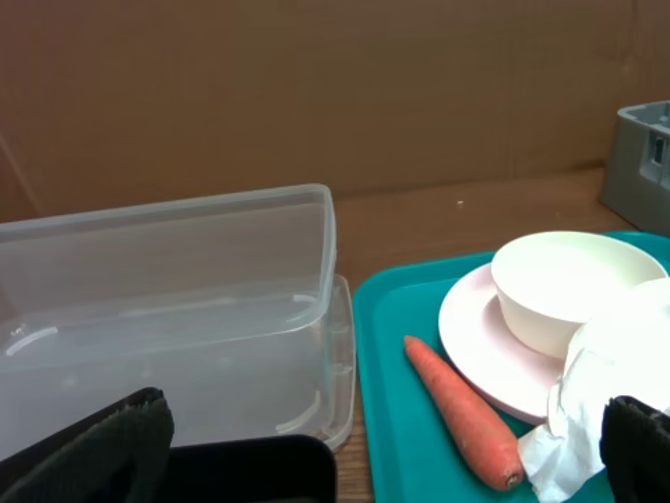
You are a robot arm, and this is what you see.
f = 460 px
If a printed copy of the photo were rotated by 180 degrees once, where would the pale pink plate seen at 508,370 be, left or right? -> left
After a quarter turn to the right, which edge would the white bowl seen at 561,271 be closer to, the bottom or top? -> bottom
